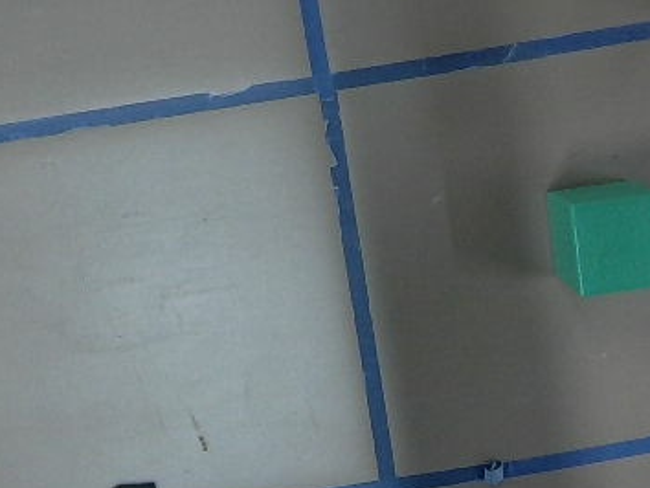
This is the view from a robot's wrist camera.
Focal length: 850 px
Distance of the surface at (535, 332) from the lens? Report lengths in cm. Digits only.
49.2
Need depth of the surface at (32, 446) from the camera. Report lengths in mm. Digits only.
506
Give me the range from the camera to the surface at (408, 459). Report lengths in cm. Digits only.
50.8
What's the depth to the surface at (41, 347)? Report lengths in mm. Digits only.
494
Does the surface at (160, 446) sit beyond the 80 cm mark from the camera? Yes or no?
no
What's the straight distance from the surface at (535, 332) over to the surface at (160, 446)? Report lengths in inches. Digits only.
8.9
